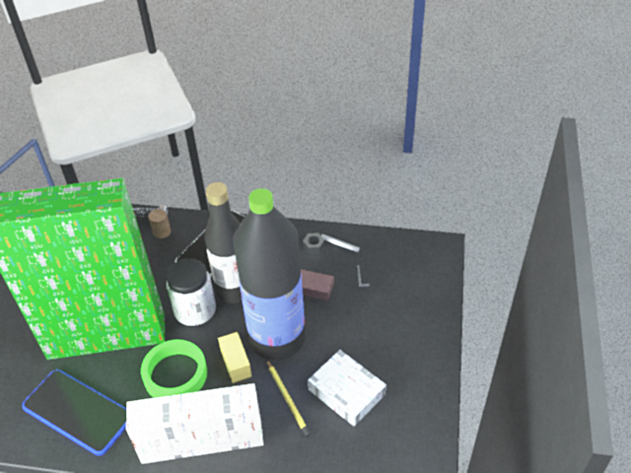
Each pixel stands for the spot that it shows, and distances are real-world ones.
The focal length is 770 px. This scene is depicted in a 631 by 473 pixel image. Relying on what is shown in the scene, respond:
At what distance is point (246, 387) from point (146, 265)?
0.780 feet

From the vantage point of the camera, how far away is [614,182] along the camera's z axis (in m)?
2.728

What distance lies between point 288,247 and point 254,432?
0.260 meters

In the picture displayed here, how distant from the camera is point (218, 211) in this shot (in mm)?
1110

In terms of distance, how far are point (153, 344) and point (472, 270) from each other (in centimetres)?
149.2

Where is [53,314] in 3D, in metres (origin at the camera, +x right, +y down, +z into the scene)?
(-0.379, 0.113, 1.111)

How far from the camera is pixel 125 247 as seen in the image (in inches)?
40.55

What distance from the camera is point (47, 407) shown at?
1124 millimetres

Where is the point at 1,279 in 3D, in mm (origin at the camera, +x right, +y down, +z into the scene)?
(-531, 73, 1299)

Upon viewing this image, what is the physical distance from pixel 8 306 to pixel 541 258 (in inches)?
33.91

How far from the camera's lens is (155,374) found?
3.820ft

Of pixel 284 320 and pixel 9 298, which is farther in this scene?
pixel 9 298

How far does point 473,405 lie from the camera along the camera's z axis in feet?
7.081

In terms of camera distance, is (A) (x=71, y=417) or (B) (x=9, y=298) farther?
(B) (x=9, y=298)

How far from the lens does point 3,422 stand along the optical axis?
1119mm

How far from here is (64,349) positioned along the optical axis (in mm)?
1176

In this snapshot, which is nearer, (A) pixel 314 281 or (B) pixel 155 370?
(B) pixel 155 370

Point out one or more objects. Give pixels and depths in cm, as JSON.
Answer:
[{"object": "bottle", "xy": [222, 243], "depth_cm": 114.4}, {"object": "box", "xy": [79, 268], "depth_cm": 104.6}]
